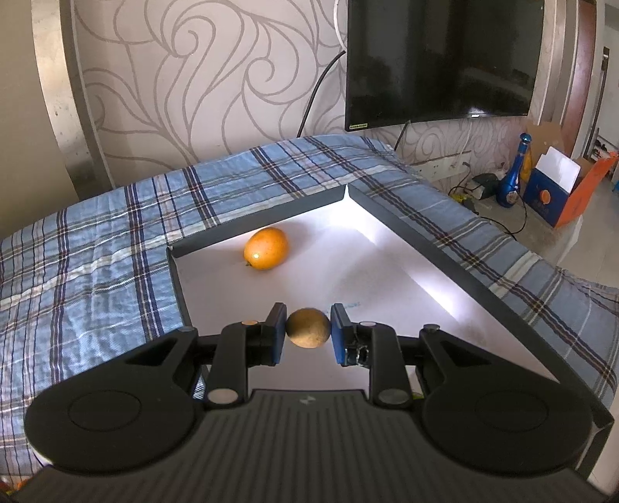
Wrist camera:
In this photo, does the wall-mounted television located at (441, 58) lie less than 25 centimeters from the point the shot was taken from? no
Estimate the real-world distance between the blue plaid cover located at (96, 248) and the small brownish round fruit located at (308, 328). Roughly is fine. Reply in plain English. roughly 27 centimeters
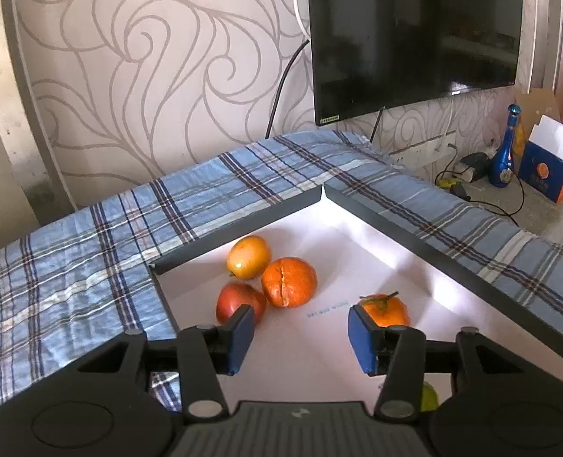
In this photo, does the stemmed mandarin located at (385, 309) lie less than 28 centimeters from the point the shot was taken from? yes
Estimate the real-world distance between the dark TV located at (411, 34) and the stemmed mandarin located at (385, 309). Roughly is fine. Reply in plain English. roughly 63 centimeters
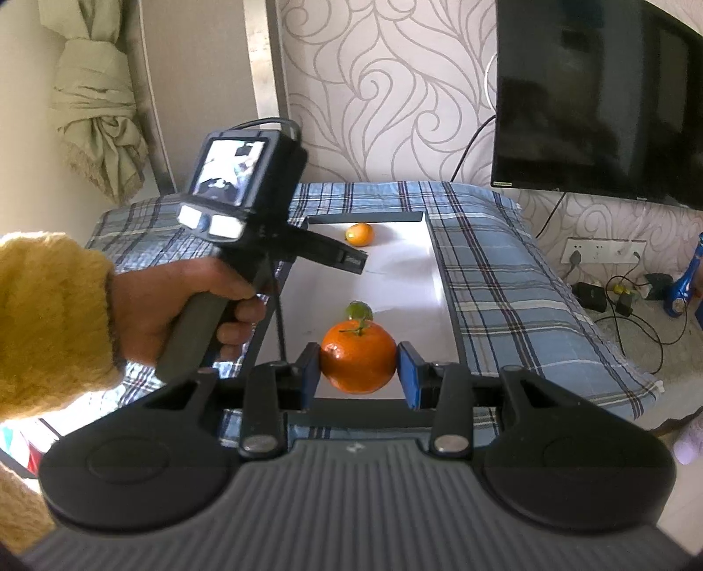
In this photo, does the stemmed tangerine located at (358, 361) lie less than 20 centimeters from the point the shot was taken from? yes
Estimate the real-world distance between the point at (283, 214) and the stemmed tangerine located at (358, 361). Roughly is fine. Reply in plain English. roughly 11 centimeters
